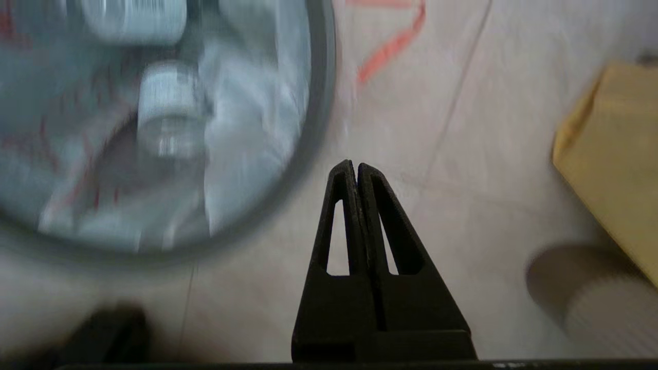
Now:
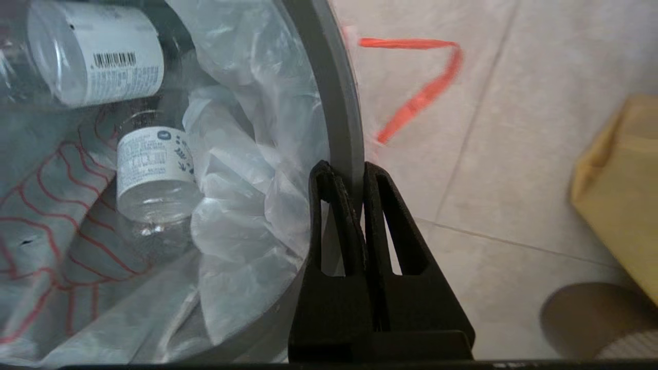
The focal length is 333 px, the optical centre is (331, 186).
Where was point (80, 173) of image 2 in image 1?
[108, 102]
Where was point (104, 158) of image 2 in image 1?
[128, 92]
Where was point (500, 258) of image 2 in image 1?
[486, 216]
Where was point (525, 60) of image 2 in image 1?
[509, 26]
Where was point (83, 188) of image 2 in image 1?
[113, 117]
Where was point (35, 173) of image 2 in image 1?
[75, 100]
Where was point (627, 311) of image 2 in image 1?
[600, 262]
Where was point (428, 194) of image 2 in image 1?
[419, 153]
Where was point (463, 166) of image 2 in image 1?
[451, 127]
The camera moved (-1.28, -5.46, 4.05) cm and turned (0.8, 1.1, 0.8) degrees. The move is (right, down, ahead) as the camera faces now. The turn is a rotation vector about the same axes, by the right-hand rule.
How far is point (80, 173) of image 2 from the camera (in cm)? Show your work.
Match in image 1: (108, 102)
Lens distortion: small
With the camera's turn undone = (108, 102) rotated by (-0.8, -1.1, -0.8) degrees = (98, 109)
Parallax in y = 109 - 173 = -64 px
Pixels from centre = 109 - 186 = -77 px
Depth = (focal length * move down - pixels from centre * move ahead) / parallax = (333 * (-5.46) - (-77) * 4.05) / (-64) = (-1818.18 - (-311.85)) / (-64) = -1506.33 / (-64) = 23.5 cm
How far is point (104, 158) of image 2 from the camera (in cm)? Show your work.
Match in image 1: (128, 92)
Lens distortion: small
With the camera's turn undone = (128, 92) rotated by (-0.8, -1.1, -0.8) degrees = (119, 99)
Parallax in y = 99 - 158 = -59 px
Pixels from centre = 99 - 186 = -87 px
Depth = (focal length * move down - pixels from centre * move ahead) / parallax = (333 * (-5.46) - (-87) * 4.05) / (-59) = (-1818.18 - (-352.35)) / (-59) = -1465.83 / (-59) = 24.8 cm
